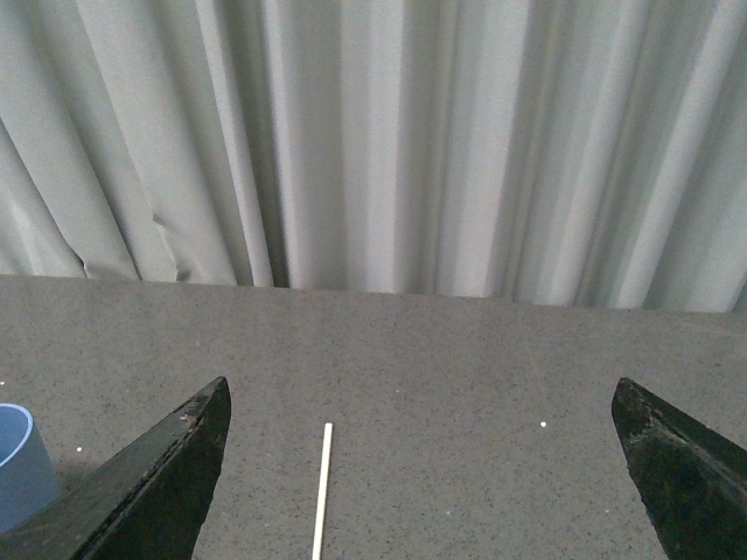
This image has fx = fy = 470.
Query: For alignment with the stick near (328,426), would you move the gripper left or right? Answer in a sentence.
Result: To center on the stick near (328,426), the arm must translate left.
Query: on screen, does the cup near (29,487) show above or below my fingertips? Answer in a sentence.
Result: In the photo, the cup near (29,487) is below the fingertips.
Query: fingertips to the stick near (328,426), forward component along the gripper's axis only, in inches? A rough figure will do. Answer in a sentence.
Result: Ignoring sideways offset, the stick near (328,426) is ahead of the fingertips along the gripper's axis by 10 in.
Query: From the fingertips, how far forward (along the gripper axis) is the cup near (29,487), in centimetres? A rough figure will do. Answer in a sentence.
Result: Measured along the approach axis, the fingertips are short of the cup near (29,487) by 12 cm.
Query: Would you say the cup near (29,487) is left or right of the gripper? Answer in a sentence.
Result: The side of the gripper that the cup near (29,487) is on is the left.
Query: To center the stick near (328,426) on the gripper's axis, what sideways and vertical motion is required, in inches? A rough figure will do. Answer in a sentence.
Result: To center the stick near (328,426) on the tool axis, the gripper moves 2 in left and 11 in down.
